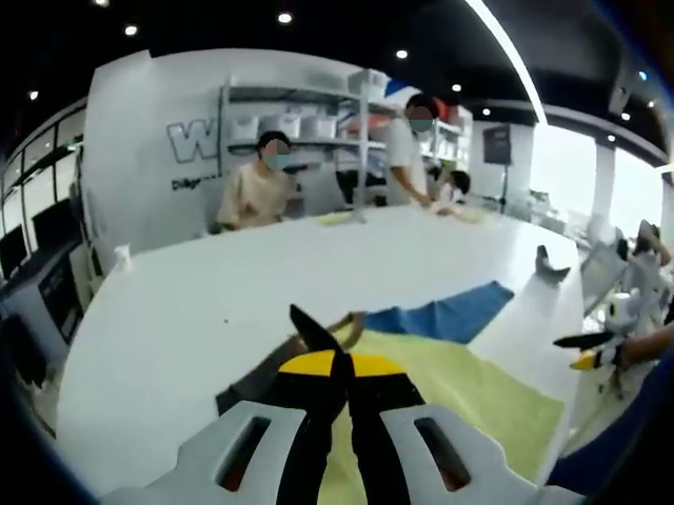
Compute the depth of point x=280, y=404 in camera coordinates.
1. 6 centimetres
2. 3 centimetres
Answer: 1. 6 centimetres
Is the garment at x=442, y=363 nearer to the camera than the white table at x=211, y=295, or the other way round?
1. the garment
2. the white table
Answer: 1. the garment
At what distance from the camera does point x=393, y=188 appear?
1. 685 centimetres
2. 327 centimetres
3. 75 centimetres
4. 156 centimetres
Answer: 4. 156 centimetres
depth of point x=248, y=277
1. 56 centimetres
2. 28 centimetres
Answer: 1. 56 centimetres
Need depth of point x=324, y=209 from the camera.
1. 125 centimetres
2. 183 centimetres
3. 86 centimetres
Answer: 2. 183 centimetres
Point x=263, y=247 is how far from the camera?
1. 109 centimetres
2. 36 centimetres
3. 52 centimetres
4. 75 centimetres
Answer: 4. 75 centimetres
